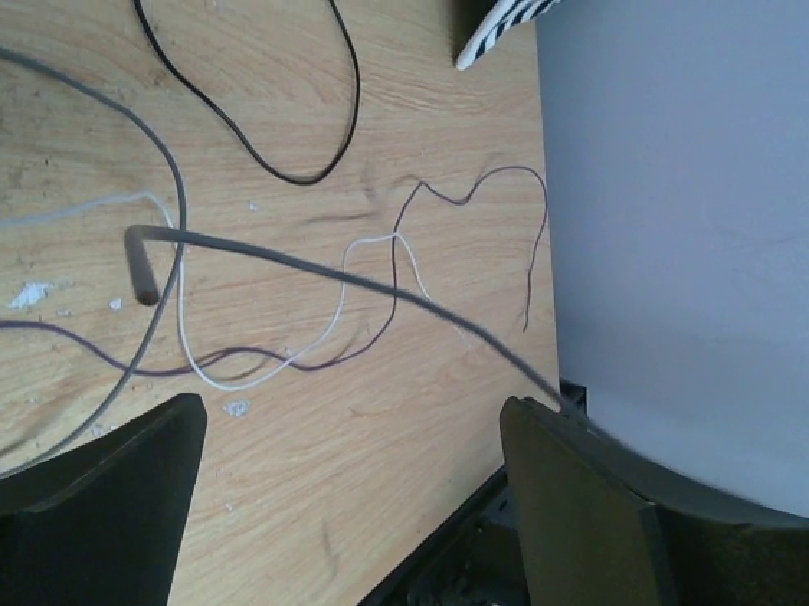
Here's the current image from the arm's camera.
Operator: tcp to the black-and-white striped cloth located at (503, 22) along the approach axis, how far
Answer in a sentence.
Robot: Along the gripper's pointing direction, the black-and-white striped cloth lies ahead of the fingertips by 15.1 in.
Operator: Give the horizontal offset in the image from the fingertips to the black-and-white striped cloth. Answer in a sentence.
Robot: Lining my fingers up with the black-and-white striped cloth takes a sideways move of 4.9 in right.
